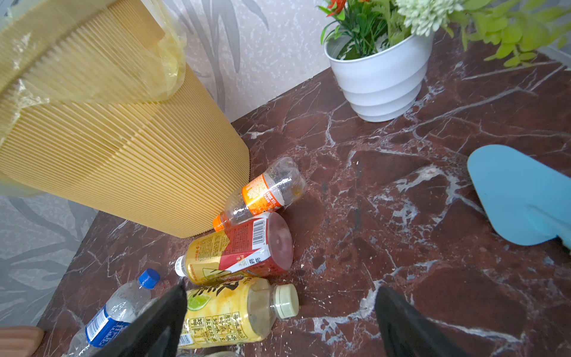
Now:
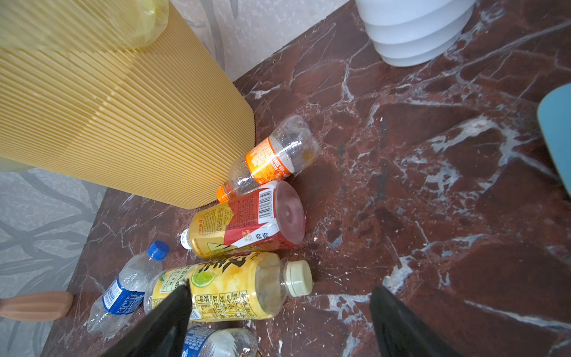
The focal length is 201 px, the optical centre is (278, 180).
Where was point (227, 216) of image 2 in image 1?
[223, 243]
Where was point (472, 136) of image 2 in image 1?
[426, 180]
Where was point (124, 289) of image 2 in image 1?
[110, 319]
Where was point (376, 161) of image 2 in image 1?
[353, 198]
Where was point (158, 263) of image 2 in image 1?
[147, 291]
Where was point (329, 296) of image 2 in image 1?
[314, 319]
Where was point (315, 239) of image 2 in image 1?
[302, 266]
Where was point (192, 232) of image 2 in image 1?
[188, 258]
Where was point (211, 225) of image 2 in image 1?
[207, 251]
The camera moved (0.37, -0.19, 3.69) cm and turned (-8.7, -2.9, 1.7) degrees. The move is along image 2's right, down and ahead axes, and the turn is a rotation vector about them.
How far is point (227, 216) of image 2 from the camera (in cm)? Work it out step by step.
Same point in image 1: (223, 243)
Lens distortion: small
Corrected for the turn = (223, 243) rotated by (8.7, 2.9, -1.7) degrees = (237, 212)
Parallax in x = 237 - 227 = 10 px
Pixels from centre = 237 - 278 = -41 px
Depth = (focal length * move right - pixels from centre * move ahead) / parallax = (201 * 0.37 - (-41) * 3.69) / 10 = (74.37 - (-151.29)) / 10 = 225.66 / 10 = 22.6 cm
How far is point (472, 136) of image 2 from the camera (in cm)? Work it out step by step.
Same point in image 1: (426, 180)
Lens distortion: small
Corrected for the turn = (426, 180) rotated by (8.7, 2.9, -1.7) degrees = (444, 144)
Parallax in x = 444 - 472 = -28 px
Pixels from centre = 444 - 278 = 166 px
Depth = (focal length * move right - pixels from centre * move ahead) / parallax = (201 * 0.37 - 166 * 3.69) / (-28) = (74.37 - 612.54) / (-28) = -538.17 / (-28) = 19.2 cm
